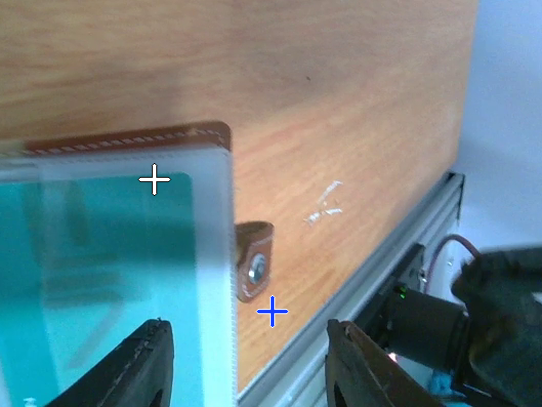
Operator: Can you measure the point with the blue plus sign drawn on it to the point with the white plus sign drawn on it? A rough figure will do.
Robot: 6 inches
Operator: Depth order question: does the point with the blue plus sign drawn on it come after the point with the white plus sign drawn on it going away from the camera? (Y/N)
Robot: Y
